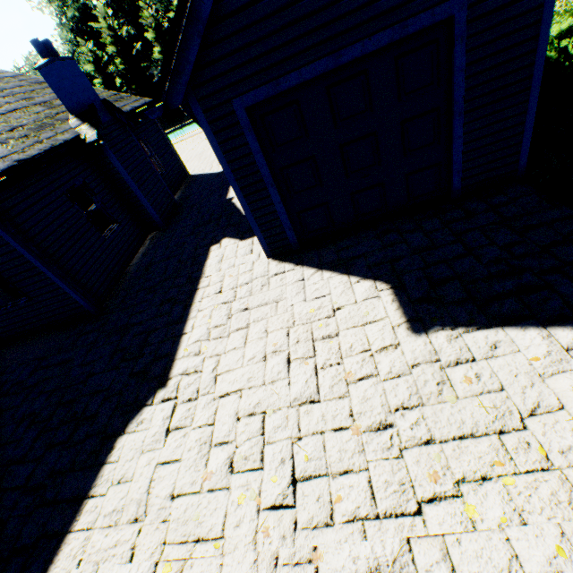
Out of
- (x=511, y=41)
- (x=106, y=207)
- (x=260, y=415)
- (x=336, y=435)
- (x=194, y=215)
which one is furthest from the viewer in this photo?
(x=194, y=215)

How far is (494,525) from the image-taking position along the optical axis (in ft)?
7.70

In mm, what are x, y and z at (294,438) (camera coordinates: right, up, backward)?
(91, -1809, -3416)

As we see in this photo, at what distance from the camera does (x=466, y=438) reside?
9.29ft

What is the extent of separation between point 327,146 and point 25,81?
11.7 metres

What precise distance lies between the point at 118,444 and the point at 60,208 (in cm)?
624

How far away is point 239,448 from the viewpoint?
3555 mm

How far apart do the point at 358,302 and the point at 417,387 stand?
1608mm

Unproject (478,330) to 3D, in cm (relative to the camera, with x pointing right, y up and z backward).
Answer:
(239, -55, -357)

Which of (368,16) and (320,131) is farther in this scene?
(320,131)

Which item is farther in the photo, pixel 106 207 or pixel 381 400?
pixel 106 207

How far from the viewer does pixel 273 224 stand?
5.93 meters

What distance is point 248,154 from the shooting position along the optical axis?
198 inches

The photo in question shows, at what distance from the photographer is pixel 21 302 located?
7.12 m

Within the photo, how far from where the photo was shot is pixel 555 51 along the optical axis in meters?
6.69

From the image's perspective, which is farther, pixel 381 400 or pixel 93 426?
pixel 93 426

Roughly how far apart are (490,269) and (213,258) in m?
5.88

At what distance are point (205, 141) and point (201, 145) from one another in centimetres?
80

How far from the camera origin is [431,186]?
18.2ft

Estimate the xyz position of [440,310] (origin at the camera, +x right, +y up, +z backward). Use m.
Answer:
(2.14, -0.33, -3.97)

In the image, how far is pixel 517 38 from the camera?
4117 millimetres

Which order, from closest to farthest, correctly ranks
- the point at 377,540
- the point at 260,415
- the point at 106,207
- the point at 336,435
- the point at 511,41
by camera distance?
the point at 377,540 < the point at 336,435 < the point at 260,415 < the point at 511,41 < the point at 106,207

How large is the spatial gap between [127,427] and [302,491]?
2.98 m
